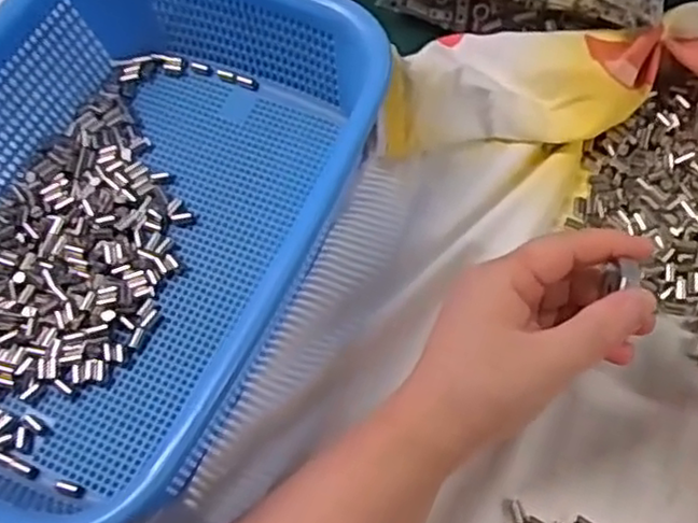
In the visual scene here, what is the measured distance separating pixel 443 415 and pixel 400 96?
0.180 m

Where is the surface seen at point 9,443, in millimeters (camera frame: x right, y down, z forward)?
(-158, 87, 360)

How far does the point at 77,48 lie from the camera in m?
0.439

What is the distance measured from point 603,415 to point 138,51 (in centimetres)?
34.2

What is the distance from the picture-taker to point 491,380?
0.975ft

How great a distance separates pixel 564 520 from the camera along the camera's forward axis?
324mm

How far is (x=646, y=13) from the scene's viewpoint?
36.1cm

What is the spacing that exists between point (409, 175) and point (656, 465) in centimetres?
20.1

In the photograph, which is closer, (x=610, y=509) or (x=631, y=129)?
(x=610, y=509)

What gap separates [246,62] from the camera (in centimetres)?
44.7

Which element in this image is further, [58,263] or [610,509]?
[58,263]

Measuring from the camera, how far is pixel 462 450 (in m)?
0.299

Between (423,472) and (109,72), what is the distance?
31.0 centimetres

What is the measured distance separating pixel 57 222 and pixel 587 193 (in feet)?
0.941

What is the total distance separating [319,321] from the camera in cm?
37.1

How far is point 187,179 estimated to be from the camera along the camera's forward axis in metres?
0.424

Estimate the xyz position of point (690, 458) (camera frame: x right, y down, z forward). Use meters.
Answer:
(0.163, 0.094, 0.331)

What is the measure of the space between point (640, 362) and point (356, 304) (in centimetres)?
14.6

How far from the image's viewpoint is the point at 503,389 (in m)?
0.296

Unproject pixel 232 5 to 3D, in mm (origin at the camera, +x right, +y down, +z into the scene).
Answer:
(-61, -137, 413)
